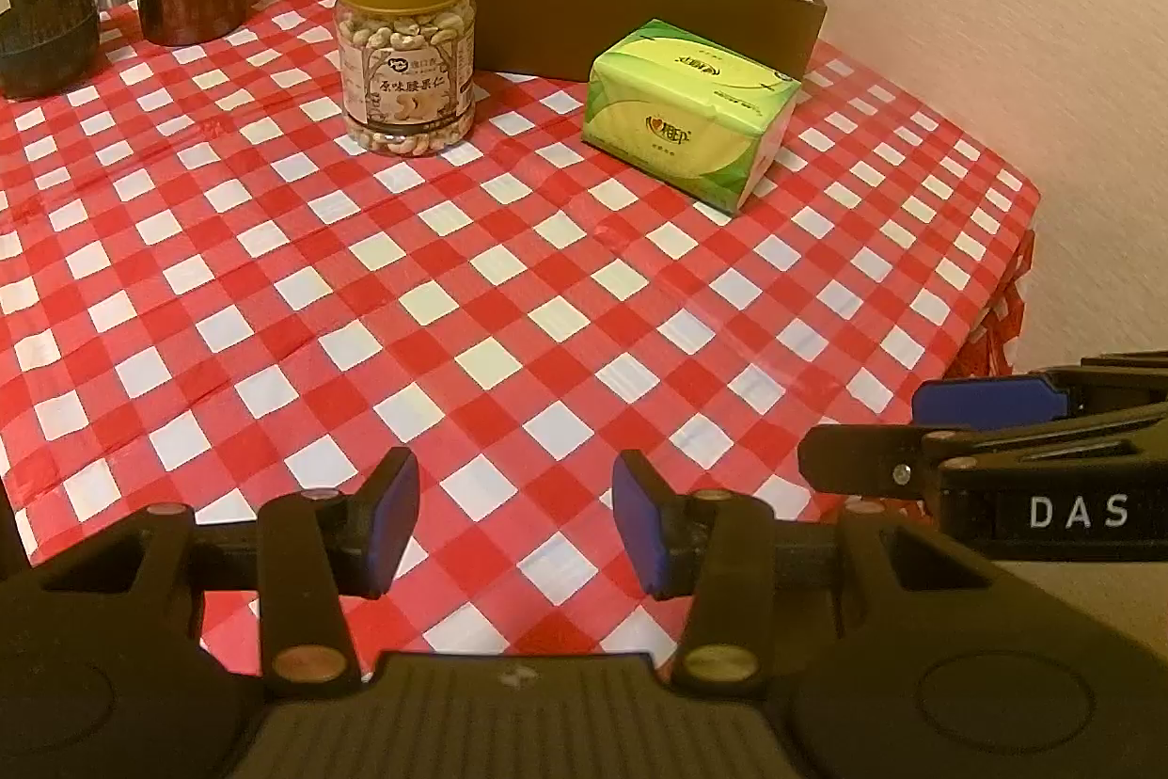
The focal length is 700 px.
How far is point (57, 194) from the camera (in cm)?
43.8
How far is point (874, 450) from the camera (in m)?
0.164
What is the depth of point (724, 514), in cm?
9.6
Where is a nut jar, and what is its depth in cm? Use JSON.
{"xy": [405, 13], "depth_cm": 42.5}
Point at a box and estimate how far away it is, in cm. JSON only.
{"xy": [677, 106], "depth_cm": 45.8}
